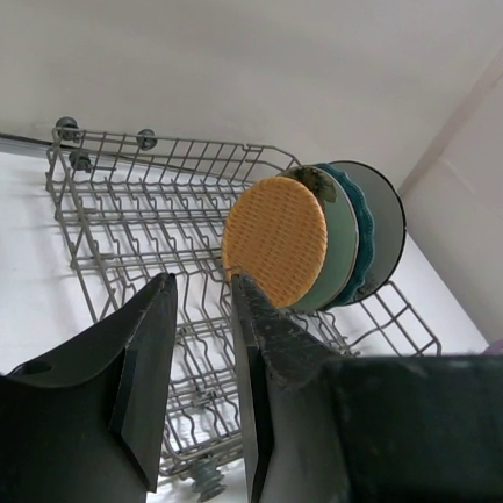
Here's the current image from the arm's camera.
Compared with the fingertips, the pale green plate near (340, 221) sits off to the side by 15.8 cm right.
Measured along the approach axis, the fingertips are short of the pale green plate near (340, 221) by 28.4 cm.
